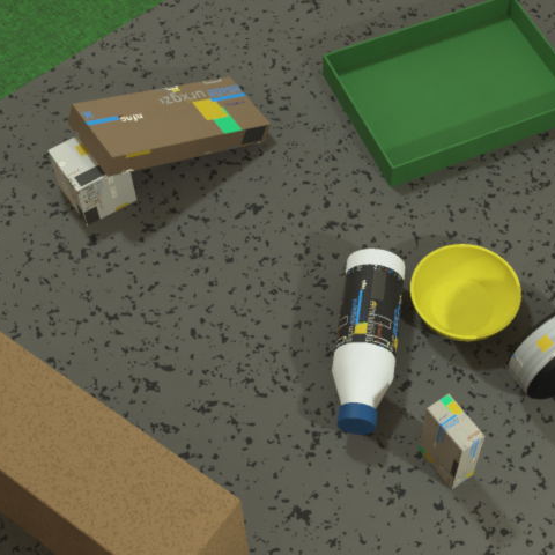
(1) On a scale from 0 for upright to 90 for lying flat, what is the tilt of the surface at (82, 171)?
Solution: ~90 degrees.
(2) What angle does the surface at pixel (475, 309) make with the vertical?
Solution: ~90 degrees.
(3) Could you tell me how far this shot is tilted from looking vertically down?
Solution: ~32 degrees.
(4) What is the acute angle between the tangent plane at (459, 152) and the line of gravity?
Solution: ~0 degrees.
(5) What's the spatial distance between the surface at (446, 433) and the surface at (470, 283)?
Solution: ~7.4 inches.
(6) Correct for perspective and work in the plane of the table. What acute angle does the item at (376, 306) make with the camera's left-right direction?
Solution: ~81 degrees.
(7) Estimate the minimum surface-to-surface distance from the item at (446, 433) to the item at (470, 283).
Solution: ~2.9 inches.
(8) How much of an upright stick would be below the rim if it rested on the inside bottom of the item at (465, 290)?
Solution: ~1.0 inches.
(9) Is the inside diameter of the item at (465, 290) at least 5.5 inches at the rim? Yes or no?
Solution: No.
